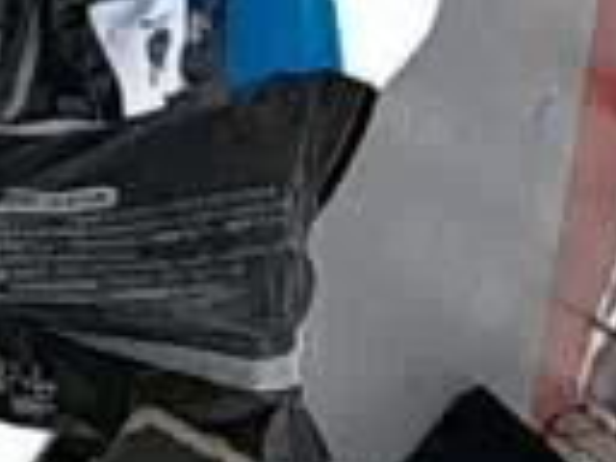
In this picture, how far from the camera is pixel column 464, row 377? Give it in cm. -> ~476.3 cm
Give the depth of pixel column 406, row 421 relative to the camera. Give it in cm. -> ~442.1 cm
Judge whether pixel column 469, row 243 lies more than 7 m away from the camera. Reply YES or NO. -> NO
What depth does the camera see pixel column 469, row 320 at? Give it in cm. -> ~435.1 cm
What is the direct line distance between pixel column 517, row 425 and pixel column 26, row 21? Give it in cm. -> ~465.9 cm
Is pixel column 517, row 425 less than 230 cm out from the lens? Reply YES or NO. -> NO
